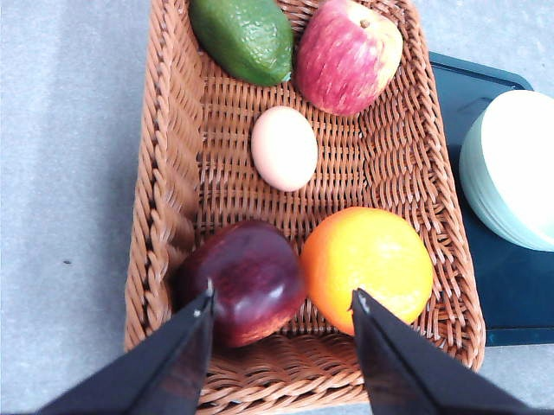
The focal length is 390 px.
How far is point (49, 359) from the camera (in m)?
0.211
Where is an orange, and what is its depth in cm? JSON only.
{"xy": [366, 248], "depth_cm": 21.7}
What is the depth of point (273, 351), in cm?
22.0
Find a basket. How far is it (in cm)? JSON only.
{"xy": [383, 157], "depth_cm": 30.0}
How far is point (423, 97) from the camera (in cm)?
28.5
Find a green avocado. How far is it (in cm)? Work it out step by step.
Position in the image: (245, 34)
Edge pixels: (200, 43), (293, 43)
Size in pixels = 293 − 200 = 93 px
Actual size ≈ 6.5 cm
Depth = focal length × actual size / size in pixels = 390 × 6.5 / 93 = 27.3 cm
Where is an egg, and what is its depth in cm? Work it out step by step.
Position in the image: (283, 142)
Edge pixels: (284, 106), (284, 190)
Size in pixels = 190 − 106 = 84 px
Actual size ≈ 5.7 cm
Depth = focal length × actual size / size in pixels = 390 × 5.7 / 84 = 26.5 cm
